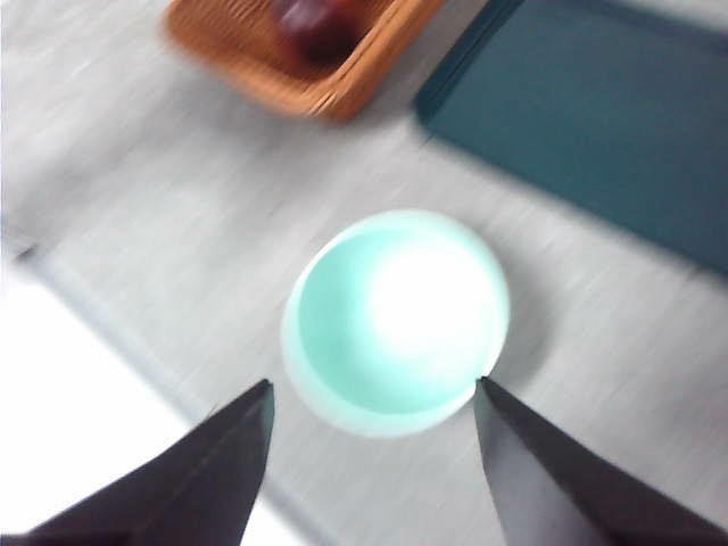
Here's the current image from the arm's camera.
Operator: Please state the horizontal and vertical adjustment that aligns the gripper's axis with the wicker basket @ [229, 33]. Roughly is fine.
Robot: left: 0.12 meters, up: 0.10 meters
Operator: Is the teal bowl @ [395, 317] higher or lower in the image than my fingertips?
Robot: higher
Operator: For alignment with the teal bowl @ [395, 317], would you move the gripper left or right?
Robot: right
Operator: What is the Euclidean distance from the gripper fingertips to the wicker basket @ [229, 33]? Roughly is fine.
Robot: 0.41 meters
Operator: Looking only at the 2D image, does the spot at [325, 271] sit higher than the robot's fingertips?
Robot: yes
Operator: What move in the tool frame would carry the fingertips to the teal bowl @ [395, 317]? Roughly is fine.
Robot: right: 0.01 meters, down: 0.08 meters, forward: 0.20 meters
